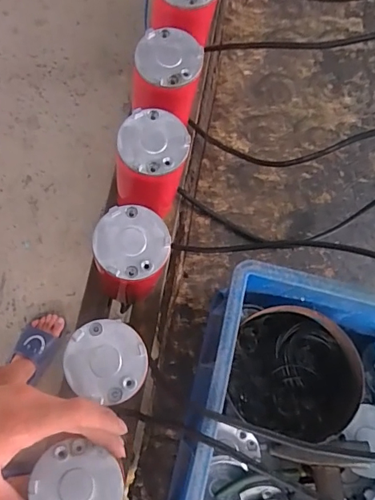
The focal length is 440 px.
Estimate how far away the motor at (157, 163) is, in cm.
54.8
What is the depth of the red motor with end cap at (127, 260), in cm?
51.5
